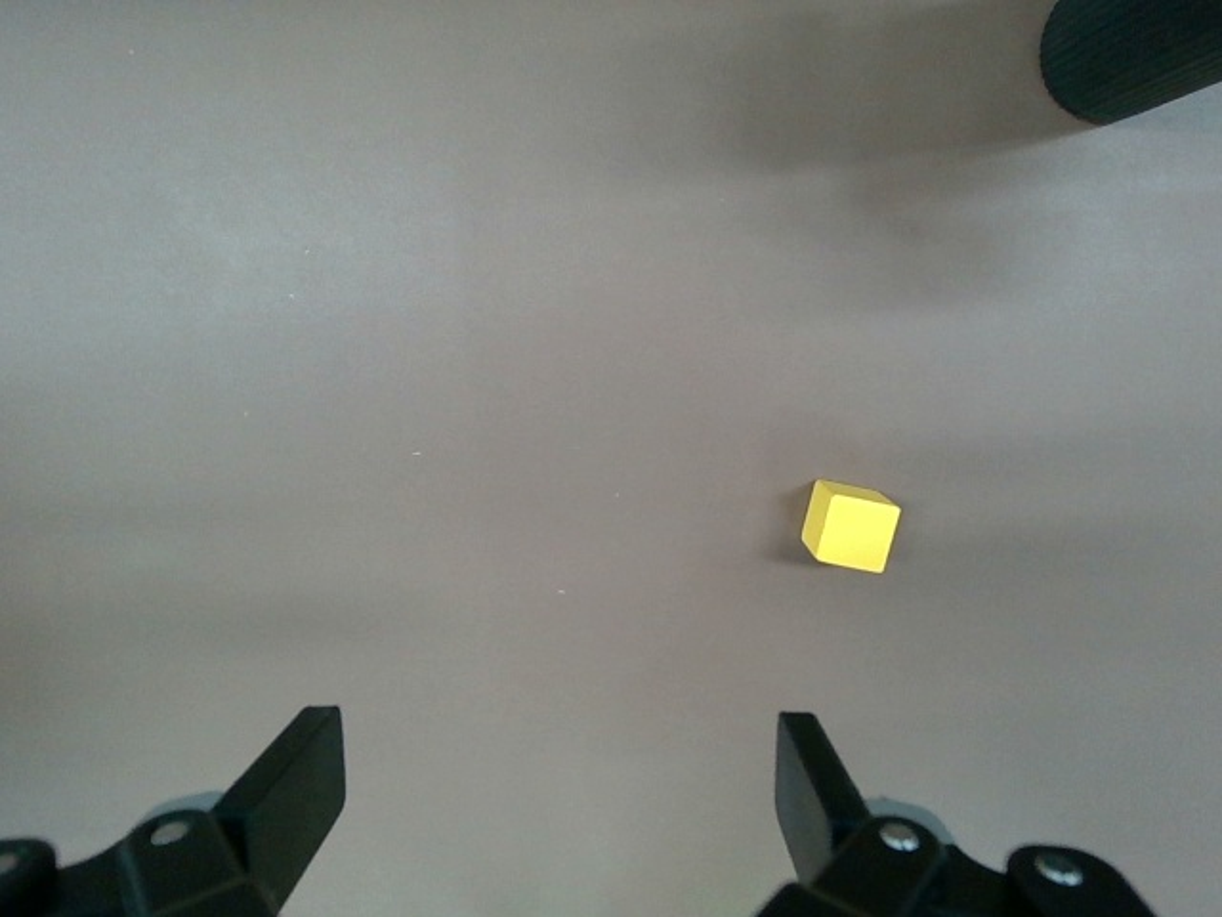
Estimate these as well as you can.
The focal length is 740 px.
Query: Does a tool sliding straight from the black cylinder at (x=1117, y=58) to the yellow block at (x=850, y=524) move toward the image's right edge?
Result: no
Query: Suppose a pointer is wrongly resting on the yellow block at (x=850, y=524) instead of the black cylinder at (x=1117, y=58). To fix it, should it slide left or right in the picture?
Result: right
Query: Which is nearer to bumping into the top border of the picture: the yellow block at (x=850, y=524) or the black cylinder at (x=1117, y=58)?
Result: the black cylinder
